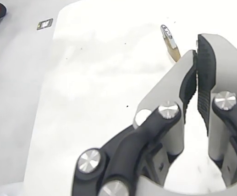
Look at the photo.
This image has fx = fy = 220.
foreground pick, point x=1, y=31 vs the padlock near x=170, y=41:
the padlock near x=170, y=41
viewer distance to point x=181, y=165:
24.9 centimeters
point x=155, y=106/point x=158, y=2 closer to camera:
point x=155, y=106
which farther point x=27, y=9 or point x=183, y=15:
point x=27, y=9
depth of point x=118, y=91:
35.5 centimeters
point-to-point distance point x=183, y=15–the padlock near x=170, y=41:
12.8 centimeters
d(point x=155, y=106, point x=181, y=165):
18.1 centimeters
